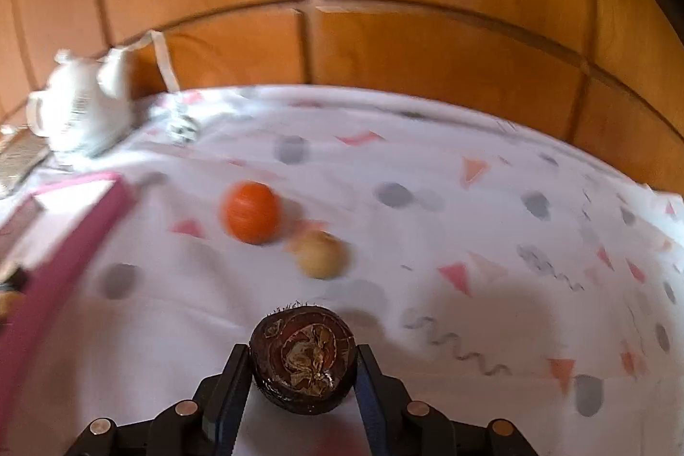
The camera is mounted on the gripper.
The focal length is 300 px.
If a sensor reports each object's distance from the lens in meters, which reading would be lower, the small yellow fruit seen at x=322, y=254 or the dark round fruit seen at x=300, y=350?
the dark round fruit
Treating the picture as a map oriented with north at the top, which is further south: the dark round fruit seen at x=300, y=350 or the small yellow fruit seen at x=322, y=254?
the dark round fruit
